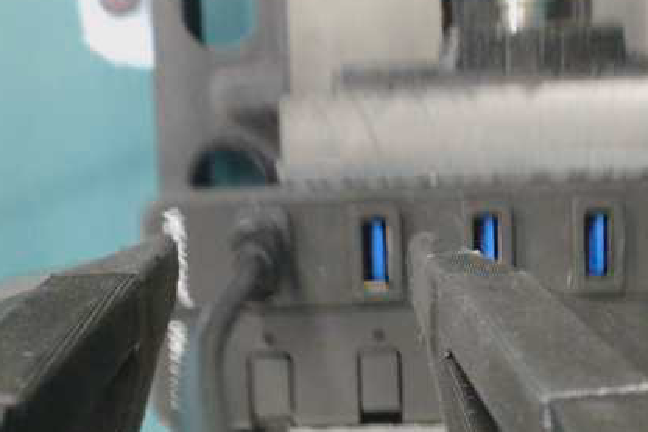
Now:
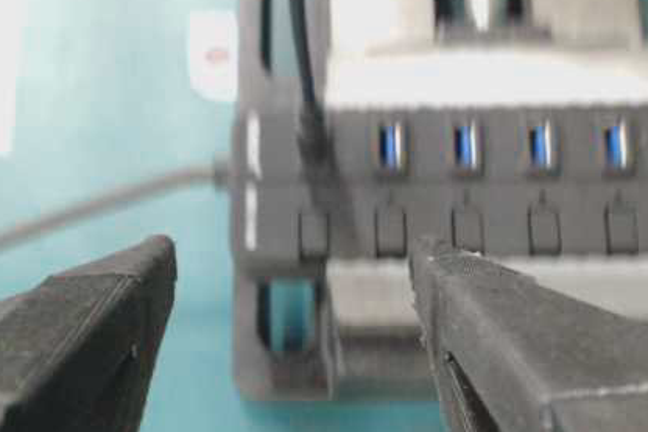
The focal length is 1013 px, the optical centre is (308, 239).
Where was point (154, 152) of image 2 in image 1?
[45, 152]
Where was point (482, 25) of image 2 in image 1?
[515, 22]
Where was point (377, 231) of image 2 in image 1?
[361, 385]
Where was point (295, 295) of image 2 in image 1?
hidden
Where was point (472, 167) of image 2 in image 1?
hidden
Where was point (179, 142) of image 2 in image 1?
[79, 137]
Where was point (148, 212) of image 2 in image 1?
[45, 242]
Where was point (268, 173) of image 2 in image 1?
[201, 298]
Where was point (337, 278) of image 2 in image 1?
out of view
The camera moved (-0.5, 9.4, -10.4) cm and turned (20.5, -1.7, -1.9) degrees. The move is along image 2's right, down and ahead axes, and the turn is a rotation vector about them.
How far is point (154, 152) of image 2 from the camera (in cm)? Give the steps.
Match in image 1: (45, 152)
Lens distortion: small
With the camera's turn undone = (45, 152) rotated by (-20.5, 1.7, 1.9) degrees = (66, 512)
Shift in y = 512 − 152 = 360 px
Pixels from centre = 512 − 239 = 273 px
Depth = (focal length × move down − pixels from centre × move ahead) / shift = (1013 × 9.4 − 273 × (-10.4)) / 360 = (9522.2 − (-2839.2)) / 360 = 12361.4 / 360 = 34.3 cm
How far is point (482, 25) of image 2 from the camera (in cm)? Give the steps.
Match in image 1: (515, 22)
Lens distortion: small
With the camera's turn undone = (515, 22) rotated by (-20.5, 1.7, 1.9) degrees = (545, 396)
Shift in y = 396 − 25 = 371 px
Pixels from centre = 396 − 239 = 157 px
Depth = (focal length × move down − pixels from centre × move ahead) / shift = (1013 × 9.4 − 157 × (-10.4)) / 371 = (9522.2 − (-1632.8)) / 371 = 11155 / 371 = 30.1 cm
